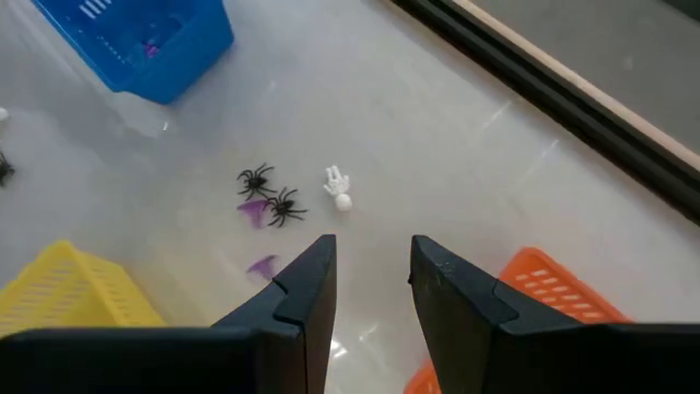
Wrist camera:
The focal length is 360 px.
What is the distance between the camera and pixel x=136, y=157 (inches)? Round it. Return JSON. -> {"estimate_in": 12}
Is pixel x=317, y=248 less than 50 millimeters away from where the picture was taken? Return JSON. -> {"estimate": false}
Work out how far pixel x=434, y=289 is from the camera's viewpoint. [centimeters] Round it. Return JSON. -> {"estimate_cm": 9}
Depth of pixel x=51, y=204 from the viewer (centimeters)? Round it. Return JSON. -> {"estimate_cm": 31}
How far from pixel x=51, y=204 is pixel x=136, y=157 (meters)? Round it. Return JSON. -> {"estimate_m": 0.09}
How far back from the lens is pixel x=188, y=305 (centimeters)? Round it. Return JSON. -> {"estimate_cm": 27}
